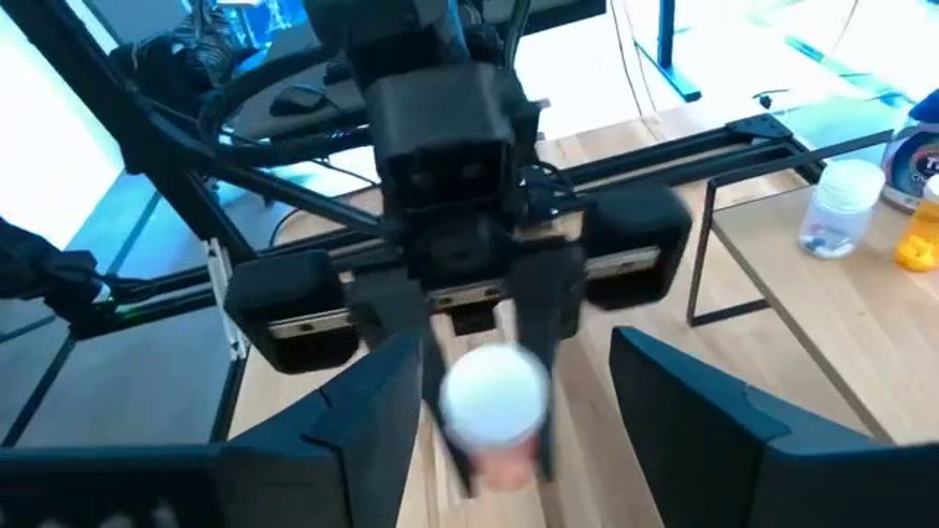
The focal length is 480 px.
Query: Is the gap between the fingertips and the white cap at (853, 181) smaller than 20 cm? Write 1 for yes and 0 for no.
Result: 0
